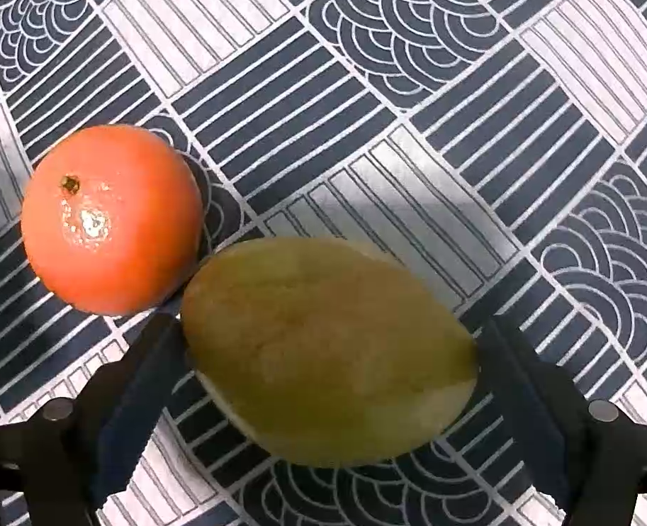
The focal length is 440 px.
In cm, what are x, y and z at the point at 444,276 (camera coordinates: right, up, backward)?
(4.5, -0.6, -16.0)

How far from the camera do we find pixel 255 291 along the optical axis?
4.06 inches

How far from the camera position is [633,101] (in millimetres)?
164

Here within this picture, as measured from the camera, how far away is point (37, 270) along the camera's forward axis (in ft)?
0.413

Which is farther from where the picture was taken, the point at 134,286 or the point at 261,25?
the point at 261,25

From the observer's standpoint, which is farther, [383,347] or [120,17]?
[120,17]

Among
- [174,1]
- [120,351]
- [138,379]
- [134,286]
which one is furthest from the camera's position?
[174,1]

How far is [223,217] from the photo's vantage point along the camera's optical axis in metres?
0.166

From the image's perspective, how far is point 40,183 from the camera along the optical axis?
119 millimetres

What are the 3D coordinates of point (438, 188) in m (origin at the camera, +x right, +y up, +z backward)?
(0.045, 0.029, -0.167)

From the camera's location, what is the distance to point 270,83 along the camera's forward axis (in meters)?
0.179

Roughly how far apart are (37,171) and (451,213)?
6.05 inches

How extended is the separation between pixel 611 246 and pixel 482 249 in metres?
0.059

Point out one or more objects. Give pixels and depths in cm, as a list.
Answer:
- large orange [113, 220]: 11.8 cm
- green mango [332, 351]: 9.8 cm

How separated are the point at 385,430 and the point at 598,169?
14.6 cm

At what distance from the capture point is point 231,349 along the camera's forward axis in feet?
0.341

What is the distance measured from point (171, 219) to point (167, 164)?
0.059 feet

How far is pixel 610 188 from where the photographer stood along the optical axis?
0.527 feet
